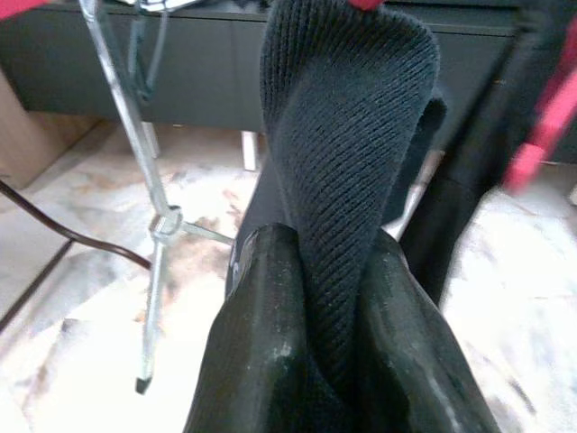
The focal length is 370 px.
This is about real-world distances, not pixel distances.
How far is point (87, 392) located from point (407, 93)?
91.2 cm

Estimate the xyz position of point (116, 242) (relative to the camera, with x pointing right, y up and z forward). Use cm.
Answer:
(-50.5, -7.8, 105.4)

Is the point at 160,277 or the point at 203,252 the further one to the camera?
the point at 203,252

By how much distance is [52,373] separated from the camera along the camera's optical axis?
2.574 feet

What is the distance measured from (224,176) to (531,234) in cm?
98.8

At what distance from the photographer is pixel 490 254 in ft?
3.362

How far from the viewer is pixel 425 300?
0.203 feet

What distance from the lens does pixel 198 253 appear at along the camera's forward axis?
1030mm

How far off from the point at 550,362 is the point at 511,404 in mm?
154

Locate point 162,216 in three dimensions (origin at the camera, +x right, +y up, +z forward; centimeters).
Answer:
(-24.4, -0.1, 69.5)

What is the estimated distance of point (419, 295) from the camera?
0.204ft

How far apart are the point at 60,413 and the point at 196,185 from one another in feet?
2.401

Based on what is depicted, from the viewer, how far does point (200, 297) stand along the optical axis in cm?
92.5

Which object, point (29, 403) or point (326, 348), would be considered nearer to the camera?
point (326, 348)

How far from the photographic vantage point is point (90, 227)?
1.095 m

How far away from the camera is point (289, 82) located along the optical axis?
77mm

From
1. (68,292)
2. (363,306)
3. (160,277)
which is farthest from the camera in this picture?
(68,292)

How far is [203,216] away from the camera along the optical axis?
3.731ft

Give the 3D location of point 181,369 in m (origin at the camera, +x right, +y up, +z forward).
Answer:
(-0.238, -0.336, 0.790)

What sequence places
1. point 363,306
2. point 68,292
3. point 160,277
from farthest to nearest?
point 68,292 > point 160,277 > point 363,306

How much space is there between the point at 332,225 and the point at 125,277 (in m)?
1.021

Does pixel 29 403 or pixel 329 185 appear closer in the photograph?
pixel 329 185

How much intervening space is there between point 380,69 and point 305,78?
0.015 meters
